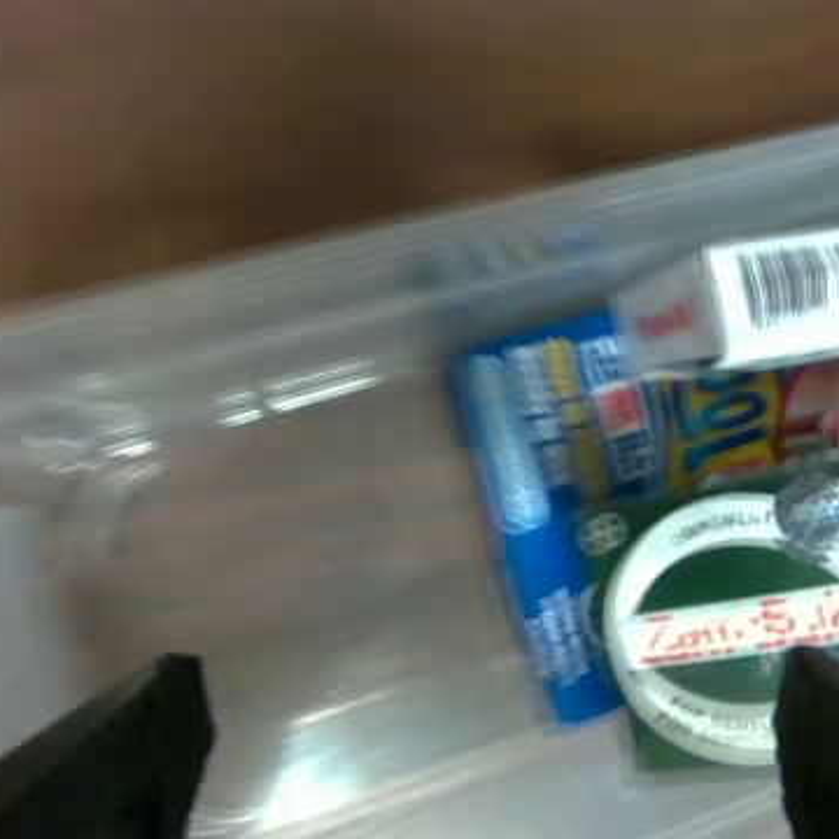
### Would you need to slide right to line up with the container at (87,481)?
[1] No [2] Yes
1

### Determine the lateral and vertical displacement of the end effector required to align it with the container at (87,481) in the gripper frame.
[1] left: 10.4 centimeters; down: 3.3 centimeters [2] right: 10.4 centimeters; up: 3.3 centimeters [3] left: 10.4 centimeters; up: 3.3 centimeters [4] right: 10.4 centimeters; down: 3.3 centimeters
1

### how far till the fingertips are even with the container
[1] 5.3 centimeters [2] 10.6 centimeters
2

